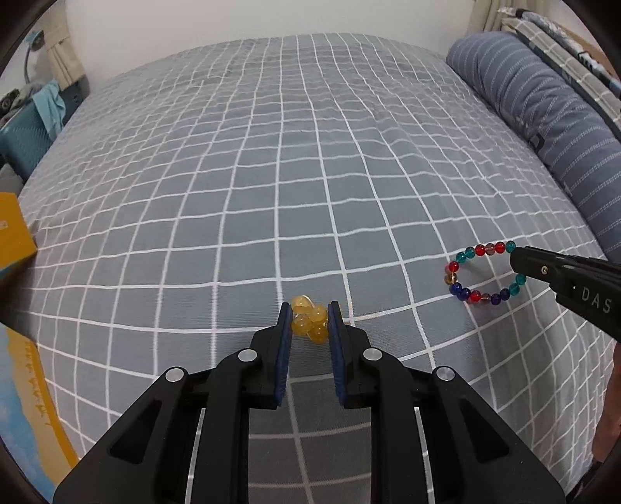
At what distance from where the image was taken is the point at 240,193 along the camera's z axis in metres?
0.230

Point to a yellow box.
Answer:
(14, 233)

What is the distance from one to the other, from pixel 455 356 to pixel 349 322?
8.6 cm

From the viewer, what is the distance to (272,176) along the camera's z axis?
9.62 inches

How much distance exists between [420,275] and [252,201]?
16.7 centimetres

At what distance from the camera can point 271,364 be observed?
71mm

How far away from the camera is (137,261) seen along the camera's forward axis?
0.181m

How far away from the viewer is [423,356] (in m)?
0.142

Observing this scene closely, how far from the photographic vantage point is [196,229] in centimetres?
20.3

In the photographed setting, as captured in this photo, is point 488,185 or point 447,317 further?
point 488,185

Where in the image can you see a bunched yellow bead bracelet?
(309, 321)

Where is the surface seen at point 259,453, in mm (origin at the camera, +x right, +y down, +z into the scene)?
(-30, 122, 106)

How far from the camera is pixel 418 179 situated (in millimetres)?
250

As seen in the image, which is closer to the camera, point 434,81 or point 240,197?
point 240,197

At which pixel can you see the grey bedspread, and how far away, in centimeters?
(272,175), 24.6 centimeters

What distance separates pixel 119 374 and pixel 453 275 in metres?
0.285

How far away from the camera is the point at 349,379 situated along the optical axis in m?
0.067

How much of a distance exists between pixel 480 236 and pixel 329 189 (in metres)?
0.169

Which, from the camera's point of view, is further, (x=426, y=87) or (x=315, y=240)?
(x=426, y=87)

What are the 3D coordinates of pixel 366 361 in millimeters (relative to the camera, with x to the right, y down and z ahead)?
(19, 35, 71)
